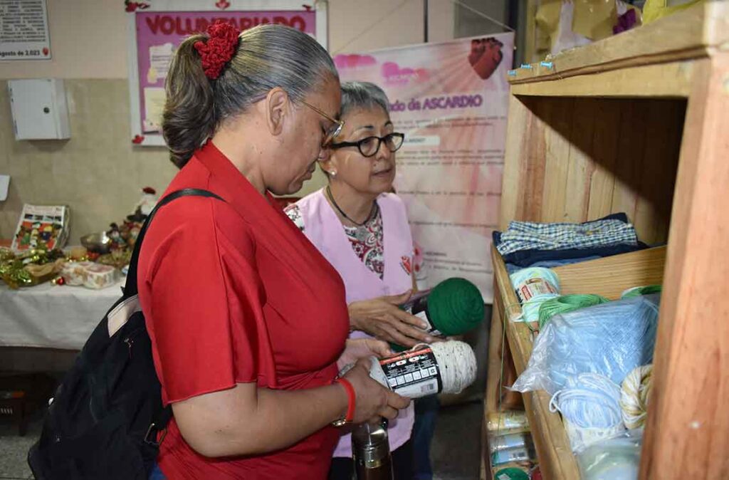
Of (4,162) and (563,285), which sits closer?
(563,285)

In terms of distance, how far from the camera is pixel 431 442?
269 centimetres

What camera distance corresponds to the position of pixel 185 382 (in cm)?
73

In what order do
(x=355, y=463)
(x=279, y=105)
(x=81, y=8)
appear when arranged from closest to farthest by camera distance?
(x=279, y=105), (x=355, y=463), (x=81, y=8)

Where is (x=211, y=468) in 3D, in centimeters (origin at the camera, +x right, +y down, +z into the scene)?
(-27, 41, 94)

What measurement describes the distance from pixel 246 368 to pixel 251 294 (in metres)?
0.11

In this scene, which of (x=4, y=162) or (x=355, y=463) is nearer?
(x=355, y=463)

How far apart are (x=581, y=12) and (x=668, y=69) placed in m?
1.78

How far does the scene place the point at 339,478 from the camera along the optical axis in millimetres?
1462

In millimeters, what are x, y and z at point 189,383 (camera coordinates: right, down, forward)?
(-241, 198, 731)

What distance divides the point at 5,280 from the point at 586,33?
2757 mm

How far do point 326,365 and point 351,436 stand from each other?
34cm

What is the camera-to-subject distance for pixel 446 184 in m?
2.60

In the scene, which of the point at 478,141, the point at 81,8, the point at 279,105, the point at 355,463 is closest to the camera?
the point at 279,105

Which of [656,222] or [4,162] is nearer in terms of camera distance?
[656,222]

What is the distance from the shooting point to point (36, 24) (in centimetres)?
300

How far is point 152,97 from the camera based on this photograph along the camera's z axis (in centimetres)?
300

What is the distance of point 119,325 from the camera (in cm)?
92

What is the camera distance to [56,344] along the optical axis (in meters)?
2.52

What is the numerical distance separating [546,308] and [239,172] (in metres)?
0.55

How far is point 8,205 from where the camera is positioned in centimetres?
323

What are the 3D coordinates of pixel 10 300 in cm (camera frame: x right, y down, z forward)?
(-166, 28, 249)

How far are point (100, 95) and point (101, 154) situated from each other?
336 millimetres
